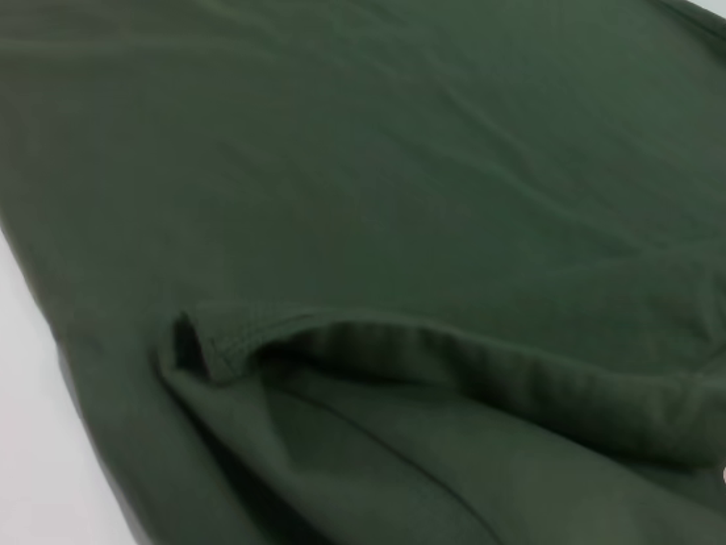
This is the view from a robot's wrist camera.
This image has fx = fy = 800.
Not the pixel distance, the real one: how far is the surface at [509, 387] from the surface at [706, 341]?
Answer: Straight line: 10.3 centimetres.
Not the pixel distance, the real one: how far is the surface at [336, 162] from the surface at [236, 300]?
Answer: Straight line: 10.6 centimetres.
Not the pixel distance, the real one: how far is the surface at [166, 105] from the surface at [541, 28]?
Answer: Straight line: 26.8 centimetres.
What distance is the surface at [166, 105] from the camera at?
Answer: The depth is 35.7 centimetres.
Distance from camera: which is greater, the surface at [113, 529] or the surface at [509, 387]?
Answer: The surface at [509, 387] sits farther back.
